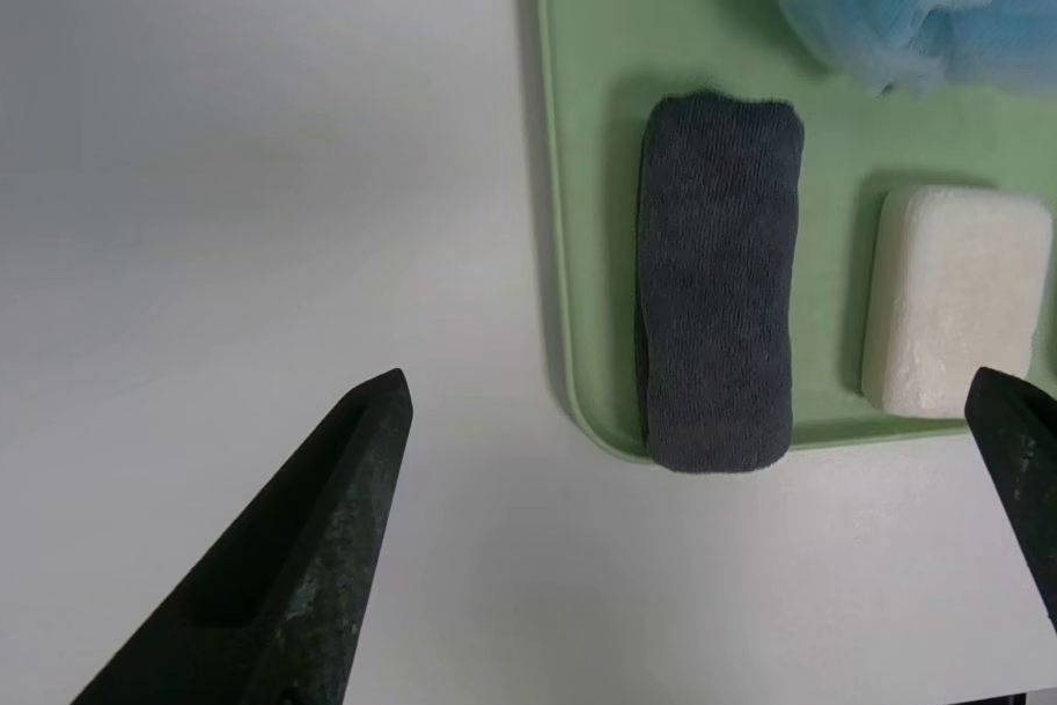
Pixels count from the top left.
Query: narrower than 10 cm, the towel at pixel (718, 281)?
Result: yes
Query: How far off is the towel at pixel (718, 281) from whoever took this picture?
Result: 24.3 cm
